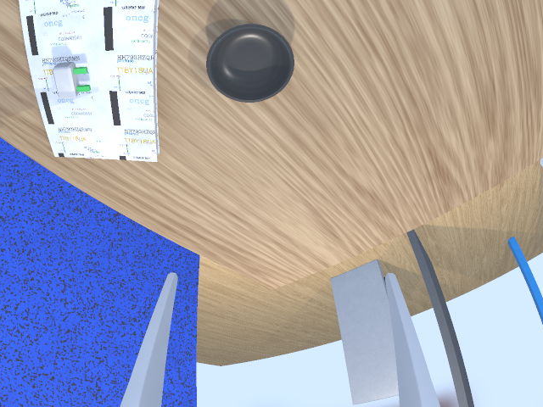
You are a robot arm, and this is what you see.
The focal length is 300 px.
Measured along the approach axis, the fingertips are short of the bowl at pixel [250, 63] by 23.6 cm.
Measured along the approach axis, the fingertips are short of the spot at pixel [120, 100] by 21.0 cm.
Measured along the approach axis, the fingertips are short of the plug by 18.5 cm.
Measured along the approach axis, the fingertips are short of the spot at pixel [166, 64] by 23.0 cm.
